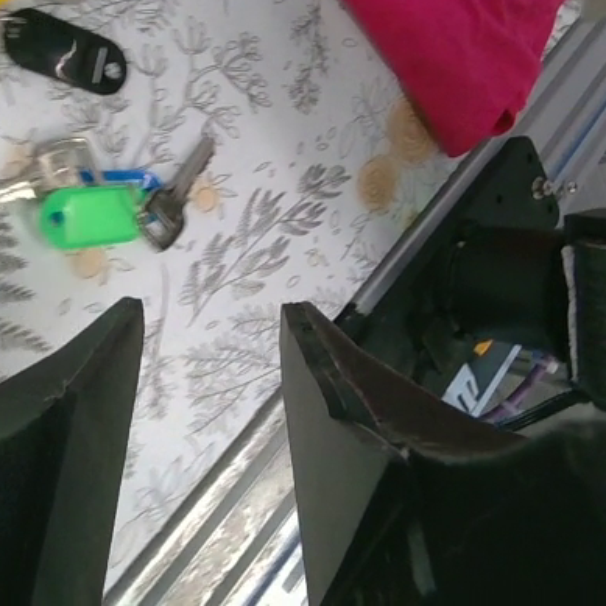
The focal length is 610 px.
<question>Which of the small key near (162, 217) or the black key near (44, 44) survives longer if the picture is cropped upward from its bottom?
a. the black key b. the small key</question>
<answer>a.</answer>
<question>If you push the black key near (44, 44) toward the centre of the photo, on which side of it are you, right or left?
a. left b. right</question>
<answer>a.</answer>
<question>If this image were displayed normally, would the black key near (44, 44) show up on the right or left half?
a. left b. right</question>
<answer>a.</answer>
